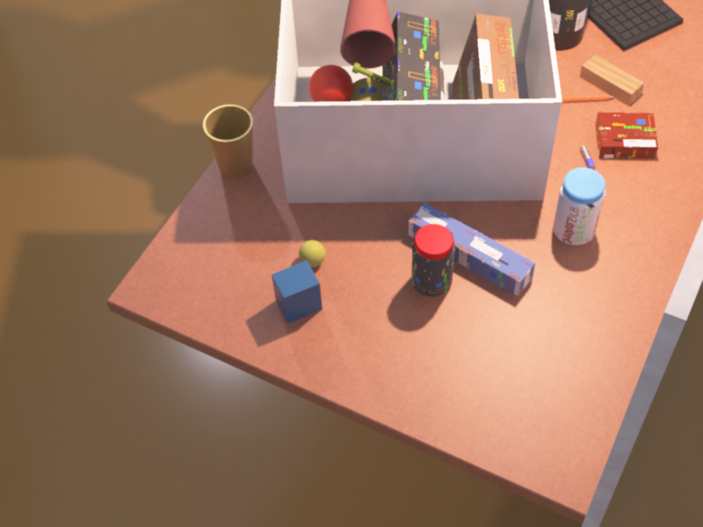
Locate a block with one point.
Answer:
(297,292)

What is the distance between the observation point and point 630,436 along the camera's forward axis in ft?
3.787

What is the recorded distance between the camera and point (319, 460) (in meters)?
2.176

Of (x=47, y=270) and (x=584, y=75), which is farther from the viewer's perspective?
(x=47, y=270)

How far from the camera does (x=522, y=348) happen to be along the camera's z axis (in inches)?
59.96

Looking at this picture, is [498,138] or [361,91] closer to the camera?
[498,138]

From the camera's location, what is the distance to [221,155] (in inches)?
65.53

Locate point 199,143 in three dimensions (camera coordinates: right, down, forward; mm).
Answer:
(-379, -298, 2674)

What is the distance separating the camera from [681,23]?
1881mm

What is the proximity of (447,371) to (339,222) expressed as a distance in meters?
0.306

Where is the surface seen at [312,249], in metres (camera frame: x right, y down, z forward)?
(-0.058, -0.021, 1.585)

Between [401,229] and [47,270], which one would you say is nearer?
[401,229]

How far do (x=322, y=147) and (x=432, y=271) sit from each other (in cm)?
24.7

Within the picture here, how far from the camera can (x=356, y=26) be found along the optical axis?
5.264 ft

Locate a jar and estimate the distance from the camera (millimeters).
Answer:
(579,205), 1542 millimeters

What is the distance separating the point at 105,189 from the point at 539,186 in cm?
130.1

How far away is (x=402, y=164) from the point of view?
5.271ft

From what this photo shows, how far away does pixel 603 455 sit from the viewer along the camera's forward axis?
1426 mm

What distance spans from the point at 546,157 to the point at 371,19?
33.2 centimetres
